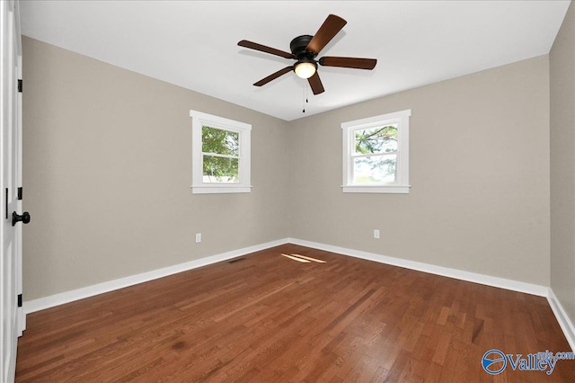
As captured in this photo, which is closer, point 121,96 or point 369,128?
point 121,96

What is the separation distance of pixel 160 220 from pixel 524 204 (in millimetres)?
4324

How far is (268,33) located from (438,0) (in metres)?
1.42

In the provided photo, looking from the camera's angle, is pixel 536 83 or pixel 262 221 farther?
pixel 262 221

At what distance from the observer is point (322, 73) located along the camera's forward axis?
10.2 ft

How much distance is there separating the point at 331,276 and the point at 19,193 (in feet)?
10.2

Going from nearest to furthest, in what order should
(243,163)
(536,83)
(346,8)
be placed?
(346,8), (536,83), (243,163)

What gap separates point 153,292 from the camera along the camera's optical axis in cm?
274

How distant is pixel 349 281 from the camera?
3.04m

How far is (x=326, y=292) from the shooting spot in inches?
107

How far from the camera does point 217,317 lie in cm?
221

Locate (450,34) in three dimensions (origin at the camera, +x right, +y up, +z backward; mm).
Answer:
(1528, 1469, -2314)

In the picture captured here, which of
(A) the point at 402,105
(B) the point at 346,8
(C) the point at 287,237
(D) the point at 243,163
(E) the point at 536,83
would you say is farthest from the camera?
(C) the point at 287,237

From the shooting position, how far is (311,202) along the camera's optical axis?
15.8 feet

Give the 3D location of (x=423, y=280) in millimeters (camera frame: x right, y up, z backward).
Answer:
(1687, -1108, -3062)

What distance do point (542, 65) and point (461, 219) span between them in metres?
1.85

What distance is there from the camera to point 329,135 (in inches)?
178

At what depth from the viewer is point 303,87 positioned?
3504 millimetres

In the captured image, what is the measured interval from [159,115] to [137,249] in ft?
5.64

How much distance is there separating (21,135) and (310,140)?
3.87 m

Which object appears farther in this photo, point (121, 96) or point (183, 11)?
point (121, 96)

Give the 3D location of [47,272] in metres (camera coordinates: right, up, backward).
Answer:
(-2.34, -0.79, -2.40)

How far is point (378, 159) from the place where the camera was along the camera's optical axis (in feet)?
13.0
